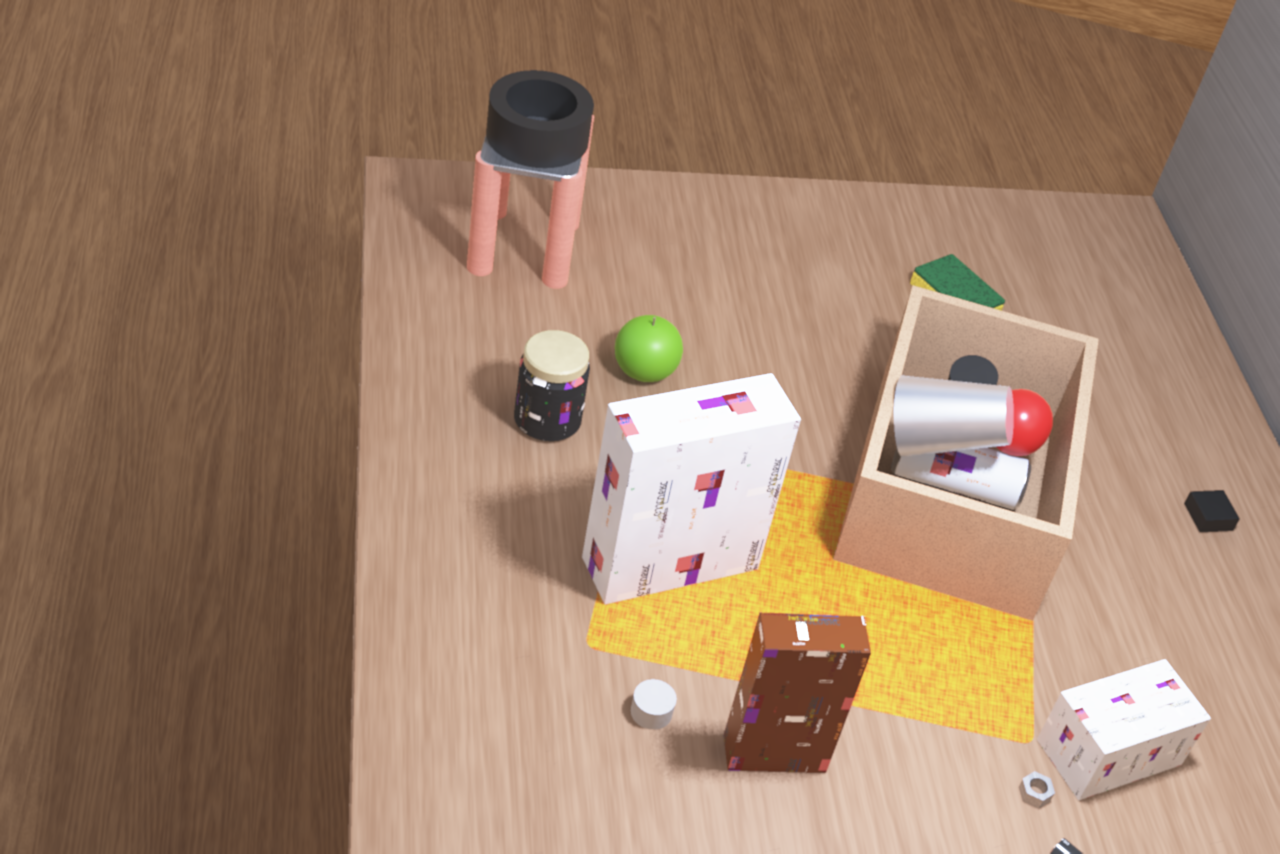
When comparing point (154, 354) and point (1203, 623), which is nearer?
point (1203, 623)

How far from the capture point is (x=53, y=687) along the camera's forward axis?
2.195 metres

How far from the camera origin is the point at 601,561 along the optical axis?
156.2 centimetres

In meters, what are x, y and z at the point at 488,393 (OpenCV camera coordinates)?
(-0.157, -0.035, 1.754)

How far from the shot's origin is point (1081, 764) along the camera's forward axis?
1.476 meters

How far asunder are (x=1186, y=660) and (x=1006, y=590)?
188 millimetres

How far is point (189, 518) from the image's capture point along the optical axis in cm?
242.6

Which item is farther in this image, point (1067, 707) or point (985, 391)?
point (985, 391)

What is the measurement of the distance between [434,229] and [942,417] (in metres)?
0.644

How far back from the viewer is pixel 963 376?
1.697 meters

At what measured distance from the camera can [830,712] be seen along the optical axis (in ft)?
4.628

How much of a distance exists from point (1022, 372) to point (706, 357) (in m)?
0.338

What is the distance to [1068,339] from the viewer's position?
1.759 metres

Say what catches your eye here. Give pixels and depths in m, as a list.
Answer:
- box (795, 692): 1.387 m

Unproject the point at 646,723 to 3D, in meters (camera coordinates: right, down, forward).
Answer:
(0.006, 0.259, 1.479)

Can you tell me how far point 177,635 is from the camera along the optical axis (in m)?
2.280

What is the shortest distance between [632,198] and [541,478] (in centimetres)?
48.2

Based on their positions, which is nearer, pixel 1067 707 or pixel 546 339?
pixel 1067 707
